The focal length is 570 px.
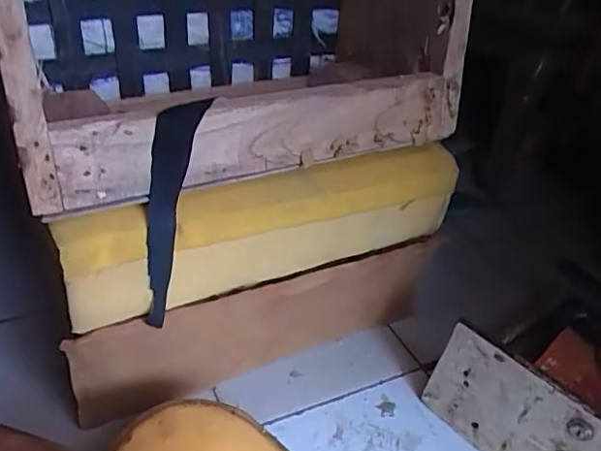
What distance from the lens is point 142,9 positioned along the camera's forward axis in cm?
69.7

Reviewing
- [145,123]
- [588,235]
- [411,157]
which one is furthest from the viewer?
[588,235]

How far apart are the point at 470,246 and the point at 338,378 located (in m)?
0.335

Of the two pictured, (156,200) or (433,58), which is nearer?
(156,200)

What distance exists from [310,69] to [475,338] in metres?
0.452

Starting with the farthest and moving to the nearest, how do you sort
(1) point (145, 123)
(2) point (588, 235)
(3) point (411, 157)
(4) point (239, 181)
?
1. (2) point (588, 235)
2. (3) point (411, 157)
3. (4) point (239, 181)
4. (1) point (145, 123)

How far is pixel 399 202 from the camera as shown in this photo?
0.740m

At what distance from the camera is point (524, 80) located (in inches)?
45.22

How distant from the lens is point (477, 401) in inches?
28.69

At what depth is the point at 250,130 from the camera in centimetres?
58.4

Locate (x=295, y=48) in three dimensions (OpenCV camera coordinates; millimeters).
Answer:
(-8, -258, 835)

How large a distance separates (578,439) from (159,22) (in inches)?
27.46

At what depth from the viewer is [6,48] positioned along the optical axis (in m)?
0.451

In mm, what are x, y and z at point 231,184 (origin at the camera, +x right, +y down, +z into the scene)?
(-73, -43, 600)

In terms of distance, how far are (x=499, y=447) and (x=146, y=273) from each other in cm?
48.5

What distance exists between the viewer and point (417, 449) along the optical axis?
727mm

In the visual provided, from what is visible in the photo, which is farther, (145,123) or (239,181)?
(239,181)

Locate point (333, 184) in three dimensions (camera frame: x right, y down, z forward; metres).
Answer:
(0.039, -0.048, 0.669)

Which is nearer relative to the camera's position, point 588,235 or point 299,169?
point 299,169

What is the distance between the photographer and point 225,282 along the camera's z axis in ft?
2.148

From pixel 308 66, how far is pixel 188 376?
473mm

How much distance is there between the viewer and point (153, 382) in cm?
67.7

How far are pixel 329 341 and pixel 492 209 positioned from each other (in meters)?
0.488
